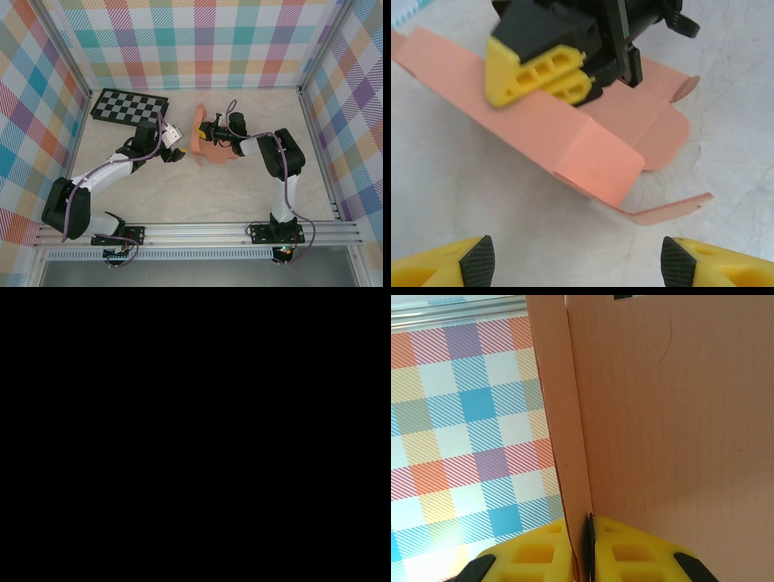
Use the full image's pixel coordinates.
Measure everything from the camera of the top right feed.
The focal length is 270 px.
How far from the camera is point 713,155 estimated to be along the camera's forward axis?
269 mm

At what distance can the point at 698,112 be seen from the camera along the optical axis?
297 mm

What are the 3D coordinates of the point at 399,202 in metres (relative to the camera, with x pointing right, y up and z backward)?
(-0.183, -0.059, -0.264)

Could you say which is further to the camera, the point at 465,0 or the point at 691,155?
the point at 465,0

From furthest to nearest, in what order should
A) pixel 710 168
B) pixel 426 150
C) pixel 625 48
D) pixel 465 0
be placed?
pixel 465 0 > pixel 426 150 > pixel 710 168 > pixel 625 48

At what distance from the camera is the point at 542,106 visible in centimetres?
16.3

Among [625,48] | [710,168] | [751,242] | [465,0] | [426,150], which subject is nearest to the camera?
[625,48]

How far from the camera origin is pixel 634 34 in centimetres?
18.2

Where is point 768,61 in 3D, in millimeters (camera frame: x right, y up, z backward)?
(222, 98, -329)

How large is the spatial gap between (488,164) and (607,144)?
17.1 centimetres

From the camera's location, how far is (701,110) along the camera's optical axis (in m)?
0.297

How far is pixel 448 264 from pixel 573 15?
0.141m

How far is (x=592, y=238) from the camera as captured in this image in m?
0.234

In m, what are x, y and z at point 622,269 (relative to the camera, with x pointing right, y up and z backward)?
(0.033, -0.103, -0.220)

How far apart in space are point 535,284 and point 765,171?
231 mm

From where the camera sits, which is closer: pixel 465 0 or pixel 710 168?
pixel 710 168

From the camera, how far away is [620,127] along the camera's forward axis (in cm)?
29.2

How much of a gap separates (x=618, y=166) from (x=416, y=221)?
21.3 cm

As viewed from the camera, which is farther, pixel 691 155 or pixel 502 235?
pixel 691 155

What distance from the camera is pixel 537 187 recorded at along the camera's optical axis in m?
0.263

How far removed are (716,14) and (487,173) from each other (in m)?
0.369

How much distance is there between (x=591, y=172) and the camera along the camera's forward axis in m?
0.149

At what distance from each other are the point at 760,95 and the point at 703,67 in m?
0.069
